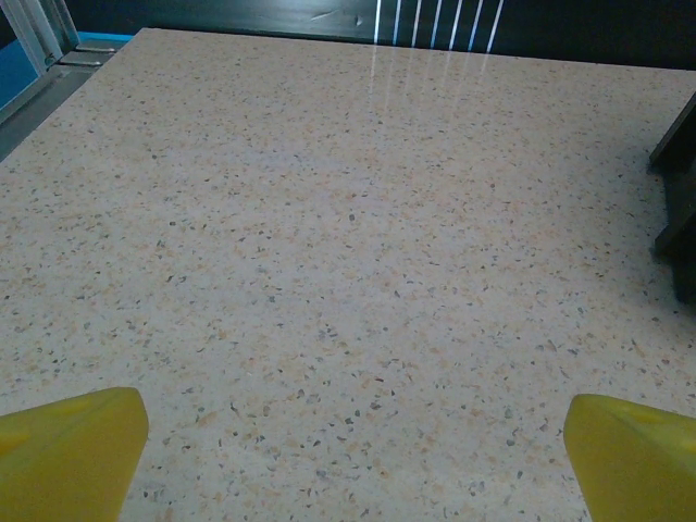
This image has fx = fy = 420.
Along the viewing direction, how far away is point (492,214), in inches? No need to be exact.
Maybe 10 in.
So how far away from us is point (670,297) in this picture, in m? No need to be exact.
0.21 m.
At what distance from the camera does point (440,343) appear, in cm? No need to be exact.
Somewhere near 19 cm.
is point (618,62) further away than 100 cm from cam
No.
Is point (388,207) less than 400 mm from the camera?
Yes.
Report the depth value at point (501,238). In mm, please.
Approximately 235 mm.
